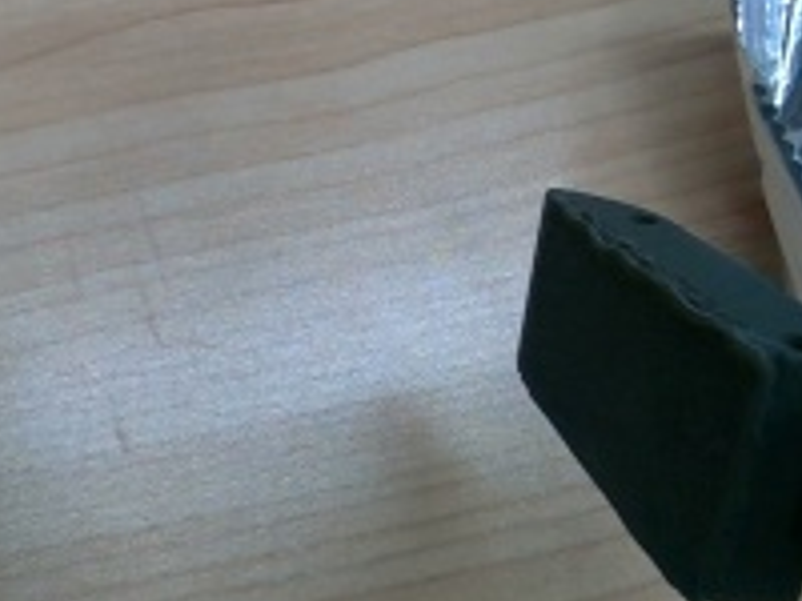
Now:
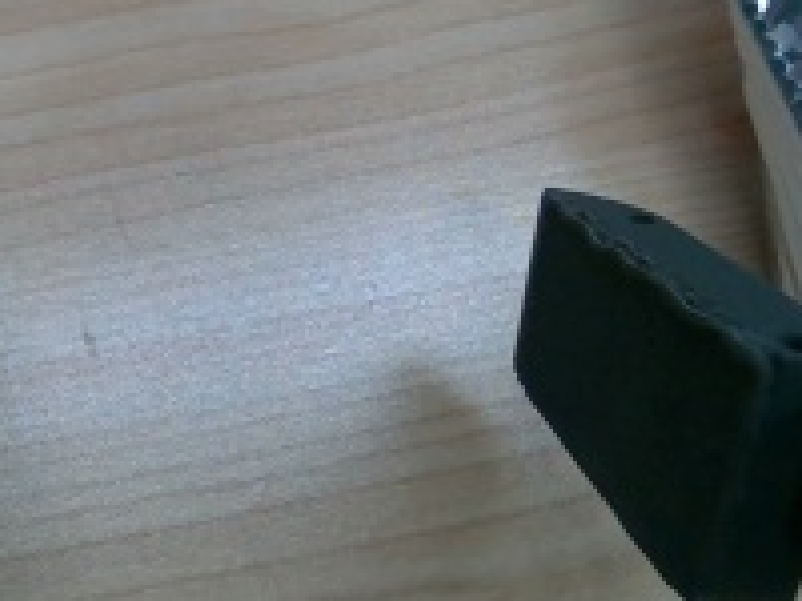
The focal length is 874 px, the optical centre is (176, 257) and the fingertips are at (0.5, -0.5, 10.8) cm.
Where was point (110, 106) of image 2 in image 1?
[134, 197]
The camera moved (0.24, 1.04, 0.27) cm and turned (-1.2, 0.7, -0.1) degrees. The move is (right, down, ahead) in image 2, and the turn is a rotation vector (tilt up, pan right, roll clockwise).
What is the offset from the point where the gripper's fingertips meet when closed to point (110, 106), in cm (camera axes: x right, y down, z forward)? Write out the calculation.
In image 1: (134, 197)
Lens distortion: small
Without the rotation = (134, 197) rotated by (1.2, -0.7, 0.1) degrees = (123, 178)
Shift in y = 178 - 106 = 72 px
Pixels from centre = 178 - 257 = -79 px
Depth = (focal length * move down - pixels from centre * move ahead) / shift = (874 * 1.04 - (-79) * 0.27) / 72 = (908.96 - (-21.33)) / 72 = 930.29 / 72 = 12.9 cm
Right of the camera = (x - centre x) * depth / focal length = (110 - 176) * 12.9 / 874 = -1.0 cm
Down from the camera = (y - centre y) * depth / focal length = (106 - 257) * 12.9 / 874 = -2.2 cm
From the fingertips = (right, down, depth) - fingertips = (-1.0, -2.2, 12.9) - (0.5, -0.5, 10.8) = (-1.5, -1.7, 2.1) cm
Between the fingers? no
